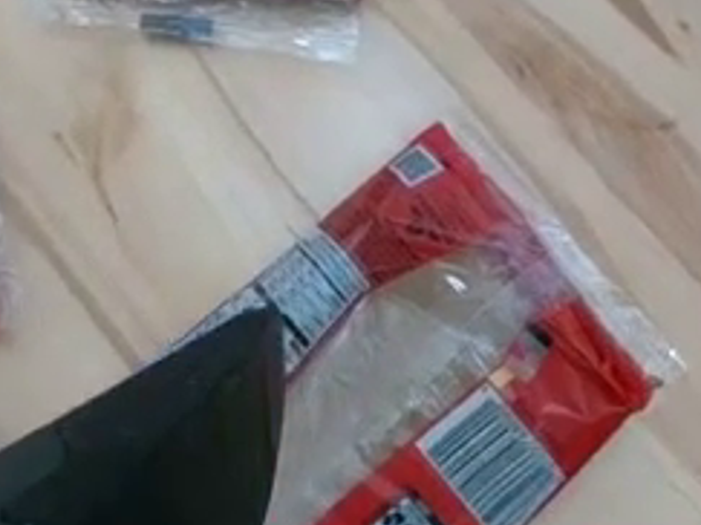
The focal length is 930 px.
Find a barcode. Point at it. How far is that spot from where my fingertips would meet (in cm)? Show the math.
Where the fingertips would meet: at (537, 356), depth ≈ 10.9 cm
Barcode: at (500, 471), depth ≈ 26.6 cm
Ahead = object depth - fingertip depth = 26.6 - 10.9 = 15.7 cm
Right of the fingertips ≈ 0.5 cm
Down from the fingertips ≈ 6.0 cm
Distance = sqrt(ahead^2 + right^2 + down^2) = sqrt(15.7^2 + 0.5^2 + 6.0^2) = 16.8 cm
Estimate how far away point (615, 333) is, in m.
0.291
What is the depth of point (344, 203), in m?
0.287
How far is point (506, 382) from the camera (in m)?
0.271
